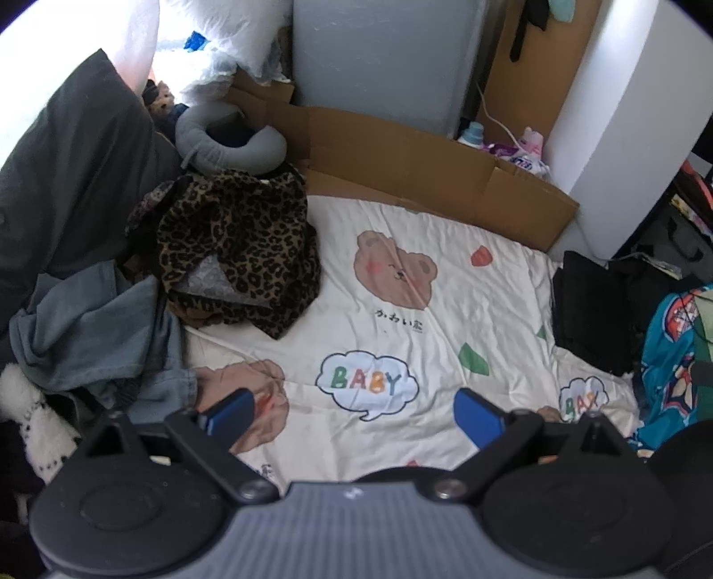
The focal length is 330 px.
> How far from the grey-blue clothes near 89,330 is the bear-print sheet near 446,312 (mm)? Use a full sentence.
The 3D distance between the bear-print sheet near 446,312 and the grey-blue clothes near 89,330 comes to 697 mm.
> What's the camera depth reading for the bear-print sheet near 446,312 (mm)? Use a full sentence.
Along the camera's viewing axis, the bear-print sheet near 446,312 is 666 mm out.
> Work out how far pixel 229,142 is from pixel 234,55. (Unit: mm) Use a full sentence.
The vector from pixel 229,142 to pixel 234,55 has a length of 238 mm.
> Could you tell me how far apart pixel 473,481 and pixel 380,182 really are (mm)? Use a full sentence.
Pixel 380,182 lies at a distance from pixel 473,481 of about 883 mm.
